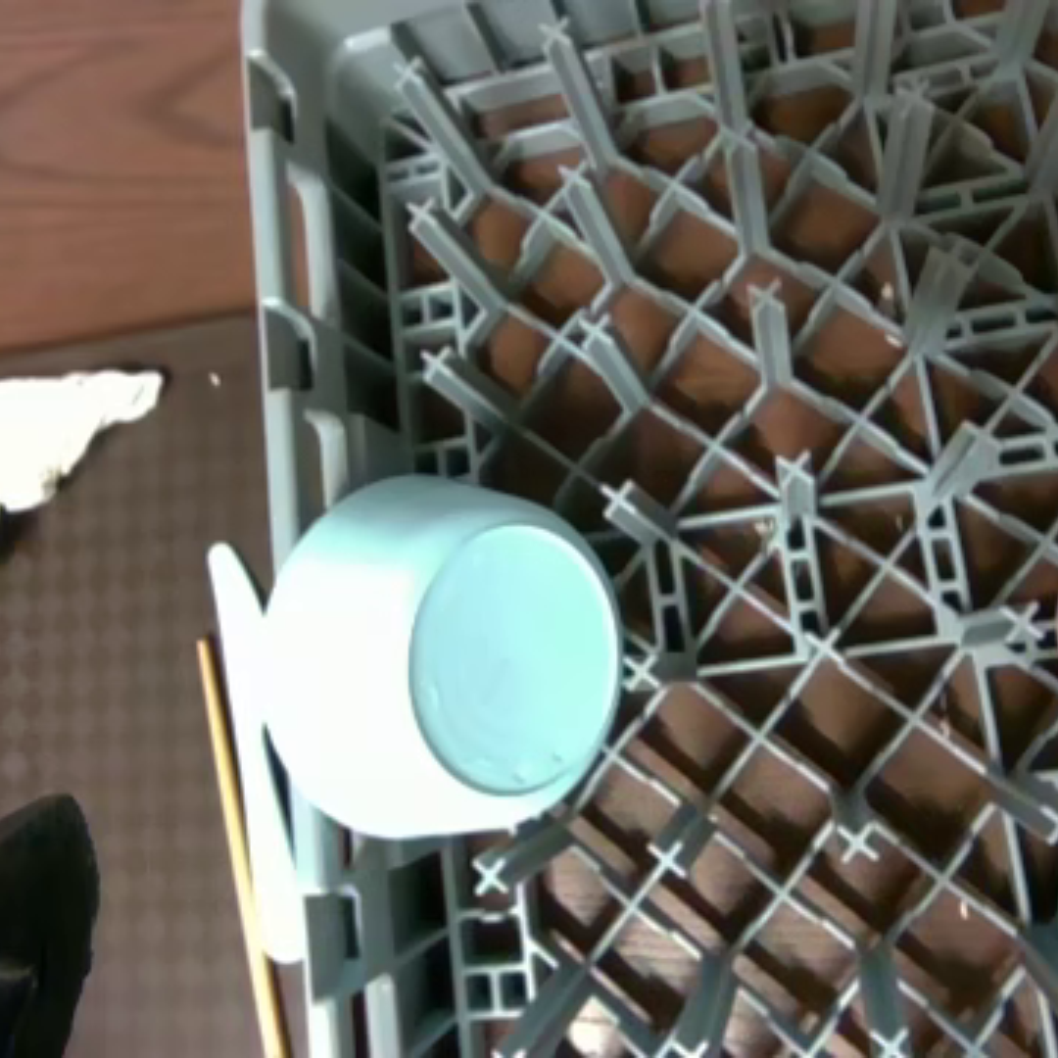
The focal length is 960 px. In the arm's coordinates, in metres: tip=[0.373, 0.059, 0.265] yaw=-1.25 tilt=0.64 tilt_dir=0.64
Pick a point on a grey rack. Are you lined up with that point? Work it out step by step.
Grey rack: pixel (874, 289)
Spot straight below the gripper: (759, 748)
Error right in the picture: about 0.046 m
Error up in the picture: about 0.171 m
Picture right, in the arm's axes = (cos(yaw), sin(yaw)) = (cos(-1.25), sin(-1.25)) = (0.315, -0.949)
Picture up, in the arm's axes = (-sin(yaw), cos(yaw)) = (0.949, 0.315)
Move = error right * picture right + error up * picture up = 0.046 * (0.315, -0.949) + 0.171 * (0.949, 0.315) = (0.177, 0.010) m
Goal = tip + move = (0.373, 0.059) + (0.177, 0.010) = (0.550, 0.069) m
Length of the move = sqrt(0.177^2 + 0.010^2) = 0.177 m
Lined up (within 0.02 m)? 0.177 >= 0.02, so no
